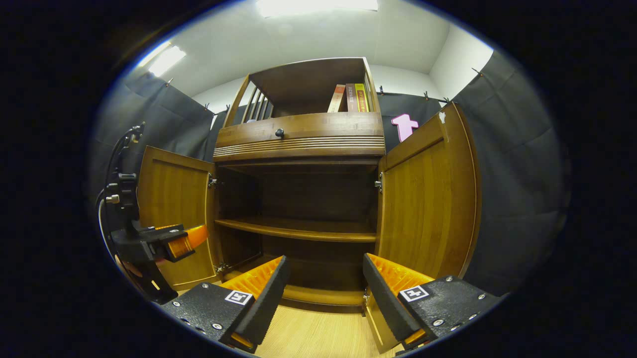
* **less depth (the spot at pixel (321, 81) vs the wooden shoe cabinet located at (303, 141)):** The wooden shoe cabinet located at (303, 141).
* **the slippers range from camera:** Slippers not visible.
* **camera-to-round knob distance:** 432mm.
